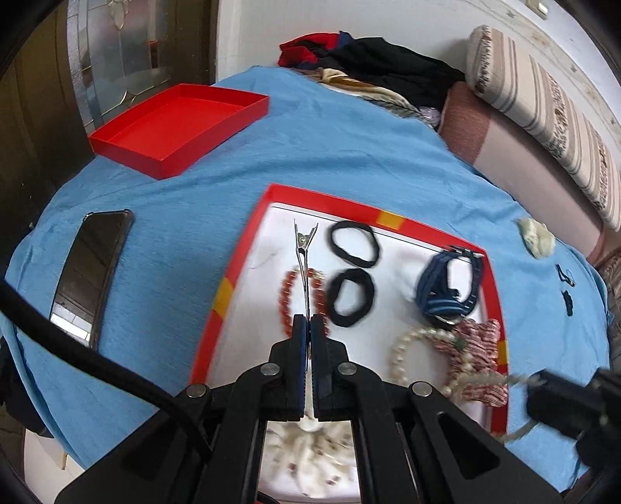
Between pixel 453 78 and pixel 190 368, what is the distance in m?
0.813

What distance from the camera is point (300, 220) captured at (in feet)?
0.757

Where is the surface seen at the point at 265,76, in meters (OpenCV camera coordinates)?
(-0.093, -0.390, 0.394)

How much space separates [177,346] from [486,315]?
299 millimetres

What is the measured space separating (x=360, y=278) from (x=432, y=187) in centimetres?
22.9

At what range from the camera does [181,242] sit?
198mm

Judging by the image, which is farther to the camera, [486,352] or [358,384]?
[486,352]

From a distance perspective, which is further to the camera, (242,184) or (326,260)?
(242,184)

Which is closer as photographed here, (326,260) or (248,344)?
(248,344)

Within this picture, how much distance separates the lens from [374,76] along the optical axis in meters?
0.453

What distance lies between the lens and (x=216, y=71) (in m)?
0.684

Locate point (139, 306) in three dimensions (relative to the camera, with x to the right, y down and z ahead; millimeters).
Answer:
(-140, 39, 158)

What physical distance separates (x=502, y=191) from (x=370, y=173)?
1.335 ft

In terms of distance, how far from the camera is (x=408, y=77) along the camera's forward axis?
0.453m

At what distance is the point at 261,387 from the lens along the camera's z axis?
0.066 m

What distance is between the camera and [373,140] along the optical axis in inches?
14.20

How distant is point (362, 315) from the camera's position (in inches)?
7.21

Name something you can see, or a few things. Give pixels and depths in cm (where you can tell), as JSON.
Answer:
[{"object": "red bead bracelet", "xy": [285, 306]}, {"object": "blue strap watch", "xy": [446, 287], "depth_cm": 17.7}, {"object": "empty red box", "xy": [175, 123], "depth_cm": 31.0}, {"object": "black phone", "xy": [93, 271]}, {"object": "striped bolster", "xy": [543, 116]}, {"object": "long silver hair clip", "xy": [304, 263]}]
